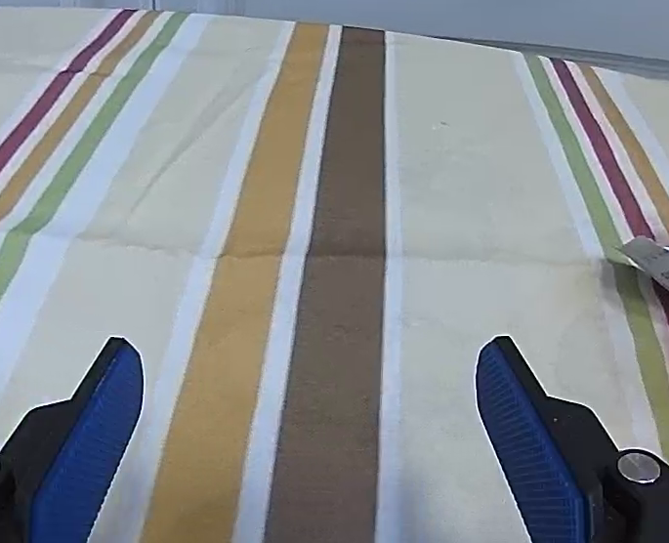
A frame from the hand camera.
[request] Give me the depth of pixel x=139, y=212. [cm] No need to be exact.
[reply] 24 centimetres.
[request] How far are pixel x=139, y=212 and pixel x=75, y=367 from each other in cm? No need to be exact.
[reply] 8 centimetres.
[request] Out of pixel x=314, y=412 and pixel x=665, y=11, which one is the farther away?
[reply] Pixel x=665, y=11.
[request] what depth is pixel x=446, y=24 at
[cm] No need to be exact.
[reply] 61 centimetres.
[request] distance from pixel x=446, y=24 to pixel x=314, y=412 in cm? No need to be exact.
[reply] 54 centimetres.
